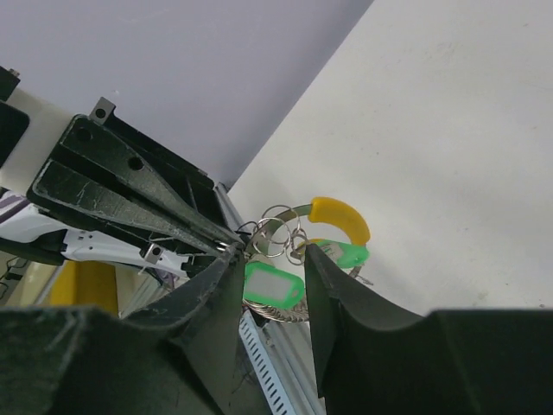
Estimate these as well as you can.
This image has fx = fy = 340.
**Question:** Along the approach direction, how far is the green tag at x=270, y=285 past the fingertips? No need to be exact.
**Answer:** Approximately 1 cm.

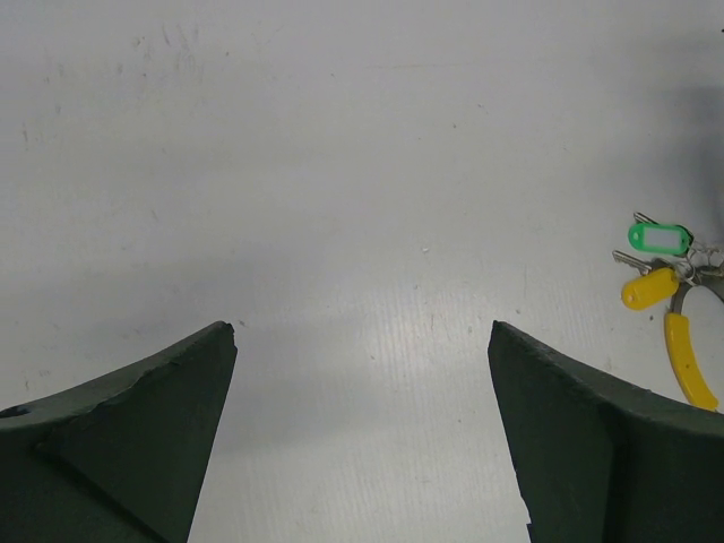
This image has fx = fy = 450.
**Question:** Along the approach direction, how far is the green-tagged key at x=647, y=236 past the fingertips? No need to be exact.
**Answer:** Approximately 16 cm.

